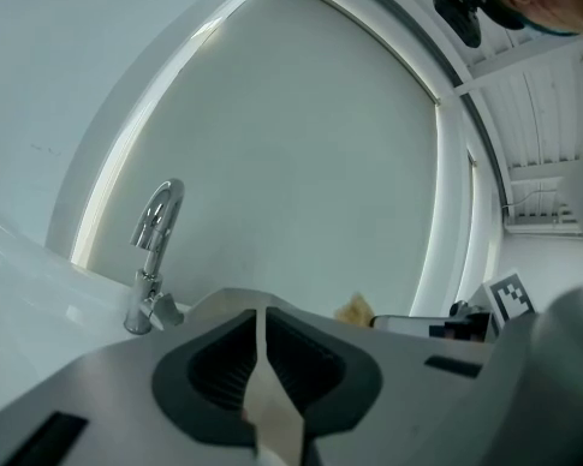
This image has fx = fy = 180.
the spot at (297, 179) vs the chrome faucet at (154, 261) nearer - The chrome faucet at (154, 261)
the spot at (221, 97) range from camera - 44 centimeters
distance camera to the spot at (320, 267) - 63 centimeters
